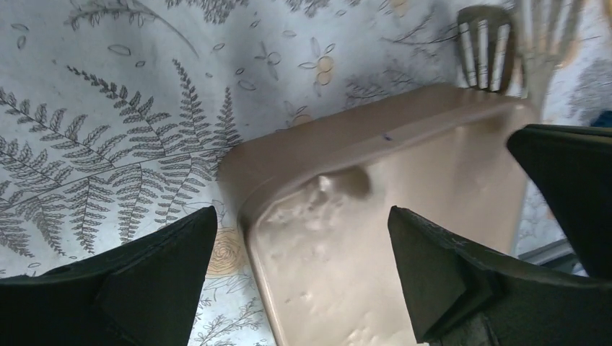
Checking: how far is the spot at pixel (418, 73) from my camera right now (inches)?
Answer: 8.4
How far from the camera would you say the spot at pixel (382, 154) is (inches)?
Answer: 5.6
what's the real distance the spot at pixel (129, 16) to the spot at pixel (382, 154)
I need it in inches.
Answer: 5.0
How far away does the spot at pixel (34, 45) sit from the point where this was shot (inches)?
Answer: 5.0
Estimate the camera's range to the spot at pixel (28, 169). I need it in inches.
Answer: 5.6
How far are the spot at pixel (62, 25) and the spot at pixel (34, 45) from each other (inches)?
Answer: 0.5
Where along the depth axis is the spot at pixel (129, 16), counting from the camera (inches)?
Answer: 5.3
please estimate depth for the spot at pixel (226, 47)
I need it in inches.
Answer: 6.1
